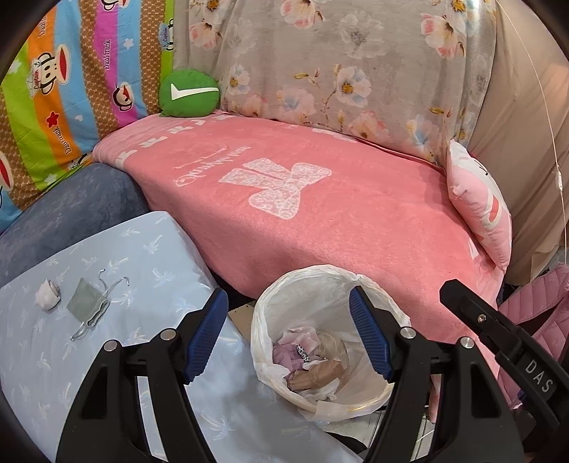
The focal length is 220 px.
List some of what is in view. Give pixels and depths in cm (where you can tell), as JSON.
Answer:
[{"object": "grey face mask", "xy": [87, 306]}, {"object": "pink bag", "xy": [533, 313]}, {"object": "white plastic bag", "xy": [305, 285], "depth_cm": 38.4}, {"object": "pink pillow", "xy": [479, 210]}, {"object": "green round cushion", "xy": [188, 93], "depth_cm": 89.1}, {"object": "pink blanket", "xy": [320, 213], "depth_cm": 45.8}]

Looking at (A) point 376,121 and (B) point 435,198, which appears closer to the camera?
(B) point 435,198

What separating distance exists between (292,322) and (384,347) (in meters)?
0.42

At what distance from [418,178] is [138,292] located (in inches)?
33.36

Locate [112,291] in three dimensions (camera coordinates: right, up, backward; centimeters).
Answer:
(-32.0, -10.6, -28.8)

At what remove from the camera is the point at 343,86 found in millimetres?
723

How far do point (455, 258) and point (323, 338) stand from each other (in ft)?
1.19

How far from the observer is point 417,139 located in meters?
0.72

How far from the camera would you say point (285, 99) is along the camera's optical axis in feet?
2.88

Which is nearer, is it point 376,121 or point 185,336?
point 185,336

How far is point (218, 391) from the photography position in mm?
219

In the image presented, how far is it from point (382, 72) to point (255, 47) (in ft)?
1.89

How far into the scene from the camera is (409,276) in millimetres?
355

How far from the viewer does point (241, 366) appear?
0.826 feet

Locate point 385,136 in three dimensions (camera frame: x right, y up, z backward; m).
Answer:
(0.403, 0.403, -0.791)

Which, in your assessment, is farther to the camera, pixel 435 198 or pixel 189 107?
pixel 189 107

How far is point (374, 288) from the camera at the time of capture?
0.36 metres

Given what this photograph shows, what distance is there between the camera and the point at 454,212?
53.5 centimetres
